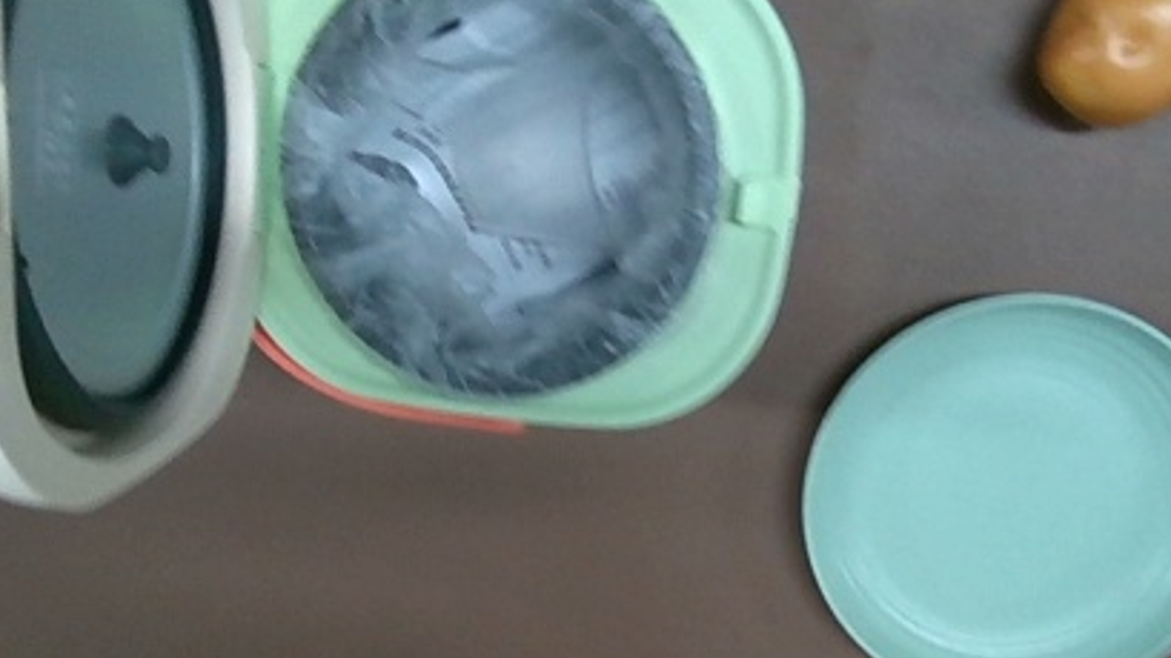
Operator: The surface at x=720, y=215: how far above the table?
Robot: 0.177 meters
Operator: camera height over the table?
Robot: 0.525 meters
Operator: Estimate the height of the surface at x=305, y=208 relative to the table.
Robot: 0.187 meters
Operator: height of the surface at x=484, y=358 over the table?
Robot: 0.182 meters
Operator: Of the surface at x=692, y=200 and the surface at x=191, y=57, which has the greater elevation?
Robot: the surface at x=191, y=57
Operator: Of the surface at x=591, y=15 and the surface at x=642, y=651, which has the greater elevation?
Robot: the surface at x=591, y=15
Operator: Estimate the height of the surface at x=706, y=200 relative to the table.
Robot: 0.179 meters
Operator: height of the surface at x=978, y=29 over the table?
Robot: 0.000 meters
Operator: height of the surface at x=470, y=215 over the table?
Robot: 0.186 meters
